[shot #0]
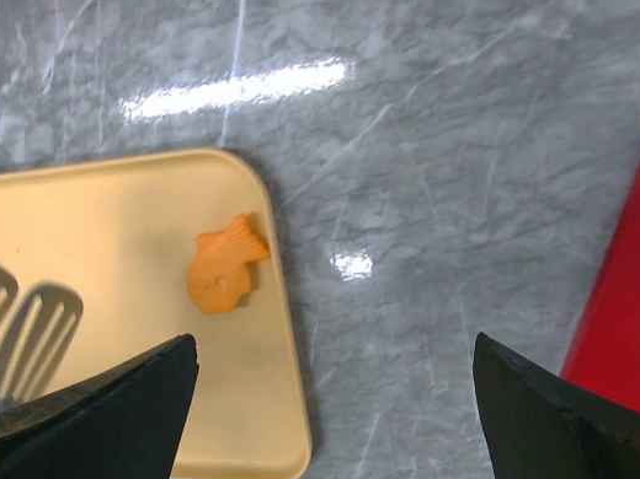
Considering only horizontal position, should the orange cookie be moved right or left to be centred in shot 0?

right

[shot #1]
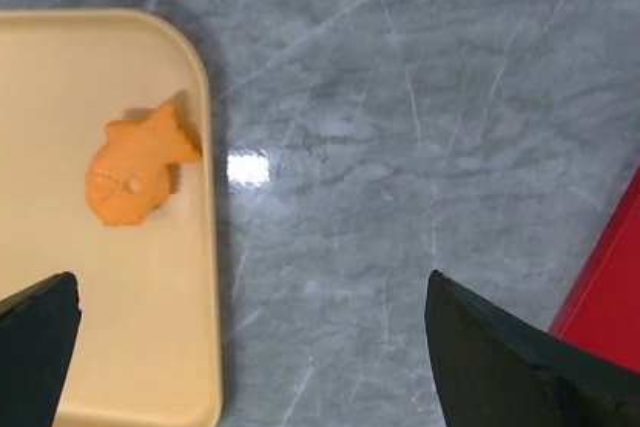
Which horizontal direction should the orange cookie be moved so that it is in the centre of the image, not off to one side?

right

